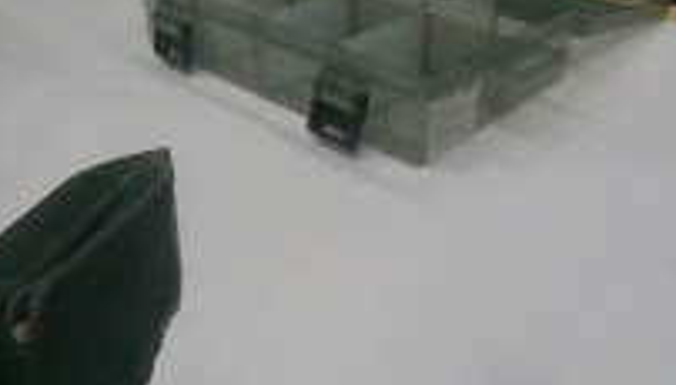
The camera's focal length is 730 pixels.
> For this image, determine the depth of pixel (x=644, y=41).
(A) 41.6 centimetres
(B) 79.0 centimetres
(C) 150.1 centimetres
(A) 41.6 centimetres
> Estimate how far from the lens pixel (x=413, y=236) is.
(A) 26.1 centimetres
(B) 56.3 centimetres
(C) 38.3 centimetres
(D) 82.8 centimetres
(A) 26.1 centimetres
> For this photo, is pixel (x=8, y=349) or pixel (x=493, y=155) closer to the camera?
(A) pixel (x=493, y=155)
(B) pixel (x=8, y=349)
(B) pixel (x=8, y=349)
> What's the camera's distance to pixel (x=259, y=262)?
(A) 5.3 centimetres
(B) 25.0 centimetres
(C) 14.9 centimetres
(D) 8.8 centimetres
(B) 25.0 centimetres
